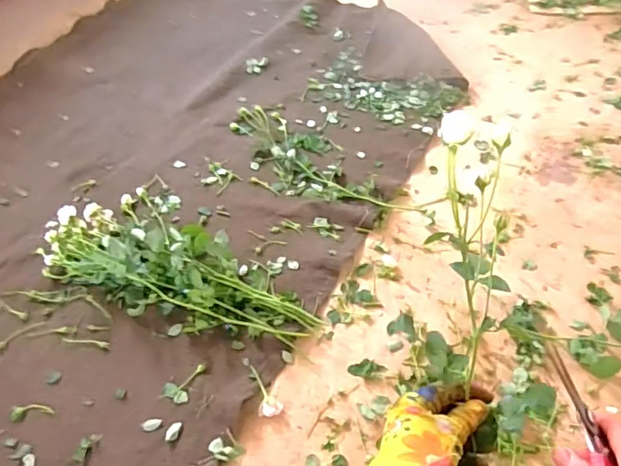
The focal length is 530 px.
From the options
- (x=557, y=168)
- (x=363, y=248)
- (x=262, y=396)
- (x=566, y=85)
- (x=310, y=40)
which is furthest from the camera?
(x=310, y=40)

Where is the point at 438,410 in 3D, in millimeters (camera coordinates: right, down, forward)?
(112, 155, 462)

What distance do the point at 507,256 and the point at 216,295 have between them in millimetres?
497

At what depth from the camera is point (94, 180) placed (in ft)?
3.596

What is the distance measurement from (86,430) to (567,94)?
1.139 m

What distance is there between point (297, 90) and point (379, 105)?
0.197 metres

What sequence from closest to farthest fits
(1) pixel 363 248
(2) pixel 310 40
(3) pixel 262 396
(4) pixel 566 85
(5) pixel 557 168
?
(3) pixel 262 396 → (1) pixel 363 248 → (5) pixel 557 168 → (4) pixel 566 85 → (2) pixel 310 40

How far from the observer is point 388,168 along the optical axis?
105.9cm

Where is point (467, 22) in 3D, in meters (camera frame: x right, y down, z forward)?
(0.410, -0.553, 1.386)

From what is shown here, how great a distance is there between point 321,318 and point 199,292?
19.8 centimetres

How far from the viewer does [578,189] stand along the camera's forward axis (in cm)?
99.8

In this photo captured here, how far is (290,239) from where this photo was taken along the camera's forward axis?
37.41 inches

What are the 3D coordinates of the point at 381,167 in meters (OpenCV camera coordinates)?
(0.142, -0.132, 1.060)

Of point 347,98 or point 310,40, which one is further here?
point 310,40

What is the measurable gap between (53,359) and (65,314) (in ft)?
0.303

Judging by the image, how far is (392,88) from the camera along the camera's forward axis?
1.214m

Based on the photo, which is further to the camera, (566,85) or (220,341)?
(566,85)

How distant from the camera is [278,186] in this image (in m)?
1.053

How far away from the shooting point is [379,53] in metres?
1.302

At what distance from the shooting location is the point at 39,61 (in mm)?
1403

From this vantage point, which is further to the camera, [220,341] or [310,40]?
[310,40]

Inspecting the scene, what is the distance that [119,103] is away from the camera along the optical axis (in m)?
1.243

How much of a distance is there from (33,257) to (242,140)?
463 millimetres
